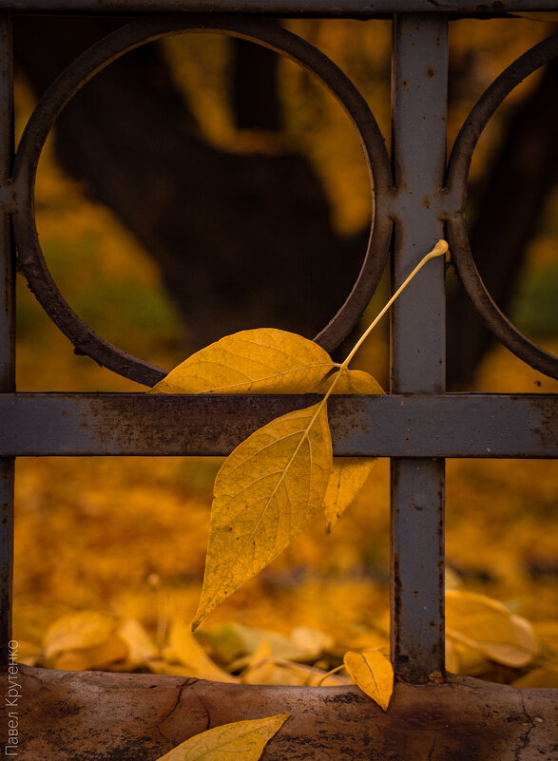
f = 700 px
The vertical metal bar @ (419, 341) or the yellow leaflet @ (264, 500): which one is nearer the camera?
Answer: yellow leaflet
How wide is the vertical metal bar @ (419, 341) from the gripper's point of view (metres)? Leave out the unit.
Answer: 0.018
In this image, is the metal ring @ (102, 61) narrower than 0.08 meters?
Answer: no
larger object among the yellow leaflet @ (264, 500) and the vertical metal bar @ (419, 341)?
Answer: vertical metal bar
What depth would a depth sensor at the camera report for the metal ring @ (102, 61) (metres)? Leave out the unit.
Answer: 0.268
